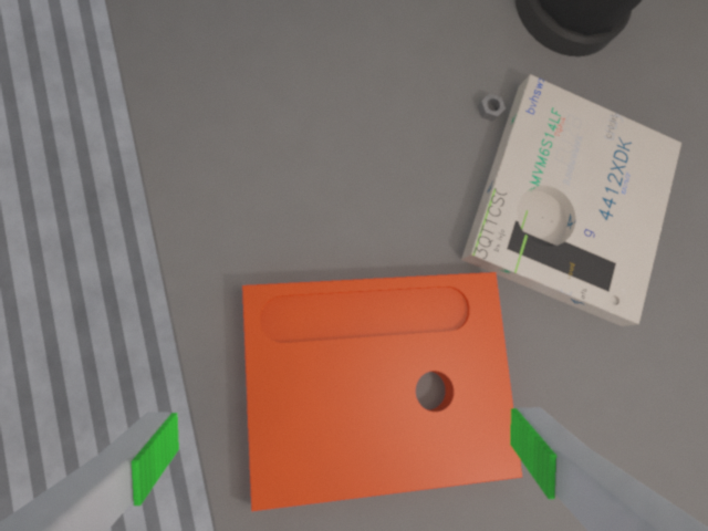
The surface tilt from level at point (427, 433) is 0°.
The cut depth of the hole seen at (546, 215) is 1.2 cm.
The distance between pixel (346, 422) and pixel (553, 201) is 21.3 cm.
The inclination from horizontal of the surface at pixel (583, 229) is 0°.
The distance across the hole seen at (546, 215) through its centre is 4.3 cm.
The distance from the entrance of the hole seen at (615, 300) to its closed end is 0.3 cm.
